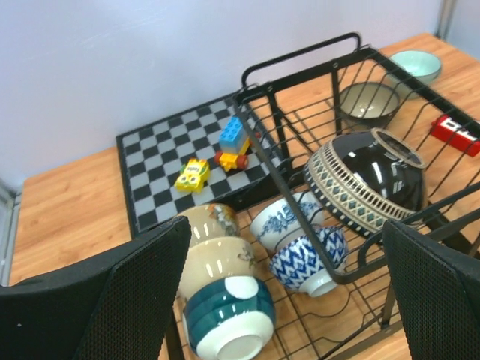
Input: Of the two upright gridlines in a rule-of-thirds overlay, which one, right or left, is more distant from the big dark bowl at (367, 176)?
Output: Left
Input: To centre the big dark bowl at (367, 176) in the frame, would a right or left pan of the camera help?
Output: Right
